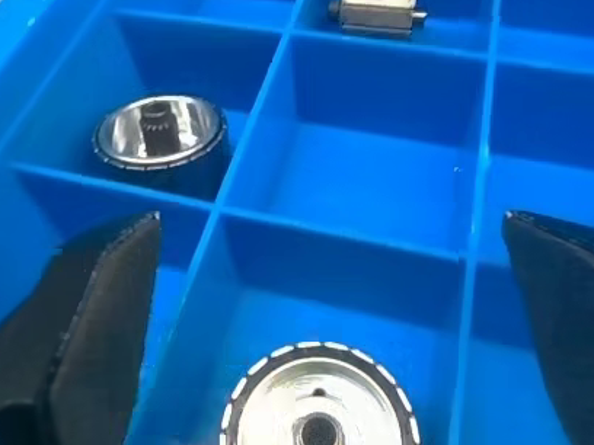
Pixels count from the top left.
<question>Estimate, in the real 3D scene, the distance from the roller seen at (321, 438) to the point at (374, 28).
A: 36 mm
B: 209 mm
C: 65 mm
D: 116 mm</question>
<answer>D</answer>
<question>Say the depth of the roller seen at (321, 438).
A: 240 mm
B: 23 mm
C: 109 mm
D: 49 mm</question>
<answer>C</answer>
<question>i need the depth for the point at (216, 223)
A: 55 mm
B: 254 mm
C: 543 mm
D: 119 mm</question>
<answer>D</answer>
